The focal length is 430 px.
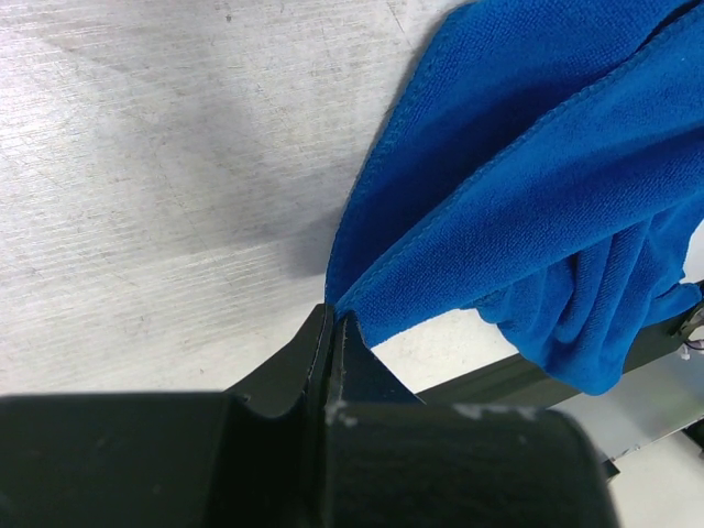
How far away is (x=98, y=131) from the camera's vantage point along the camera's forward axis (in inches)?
4.71

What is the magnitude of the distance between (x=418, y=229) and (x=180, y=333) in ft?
0.350

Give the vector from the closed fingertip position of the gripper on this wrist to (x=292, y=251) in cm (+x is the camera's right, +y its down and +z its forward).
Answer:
(-1.8, -2.4, 2.6)

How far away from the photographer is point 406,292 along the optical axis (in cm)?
16.7

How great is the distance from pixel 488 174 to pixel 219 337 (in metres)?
0.132

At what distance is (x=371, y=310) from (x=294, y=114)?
0.074 meters

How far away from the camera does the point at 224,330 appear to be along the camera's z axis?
7.46 inches

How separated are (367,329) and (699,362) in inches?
23.14

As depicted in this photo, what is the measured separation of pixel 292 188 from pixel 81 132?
66 mm

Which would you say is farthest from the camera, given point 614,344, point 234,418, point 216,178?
point 614,344

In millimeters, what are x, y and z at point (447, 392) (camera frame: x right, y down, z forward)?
(72, 91, 321)

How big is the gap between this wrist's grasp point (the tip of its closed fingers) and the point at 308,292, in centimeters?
4.7

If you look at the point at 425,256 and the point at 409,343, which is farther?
the point at 409,343

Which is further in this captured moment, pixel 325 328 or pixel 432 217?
pixel 432 217

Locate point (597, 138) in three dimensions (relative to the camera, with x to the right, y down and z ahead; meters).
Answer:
(0.100, -0.053, 0.172)

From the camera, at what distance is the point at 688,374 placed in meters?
0.568

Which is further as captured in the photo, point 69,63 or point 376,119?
point 376,119

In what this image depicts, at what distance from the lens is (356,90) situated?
5.57 inches

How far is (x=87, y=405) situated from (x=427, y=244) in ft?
0.477

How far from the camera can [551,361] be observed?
0.283 m

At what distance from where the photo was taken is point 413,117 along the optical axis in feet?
0.499

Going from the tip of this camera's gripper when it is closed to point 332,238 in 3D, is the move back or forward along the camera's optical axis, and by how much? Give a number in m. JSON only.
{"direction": "forward", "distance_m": 0.029}

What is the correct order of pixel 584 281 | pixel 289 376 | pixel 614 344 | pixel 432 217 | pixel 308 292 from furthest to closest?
pixel 614 344, pixel 584 281, pixel 308 292, pixel 432 217, pixel 289 376

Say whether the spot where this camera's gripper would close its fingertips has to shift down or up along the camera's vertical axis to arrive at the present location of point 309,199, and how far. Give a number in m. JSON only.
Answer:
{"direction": "up", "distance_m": 0.043}

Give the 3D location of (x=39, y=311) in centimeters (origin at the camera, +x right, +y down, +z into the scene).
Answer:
(-10.8, 1.5, 14.8)

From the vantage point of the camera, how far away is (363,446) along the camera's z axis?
3.1cm

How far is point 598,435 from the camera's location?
1.970 ft
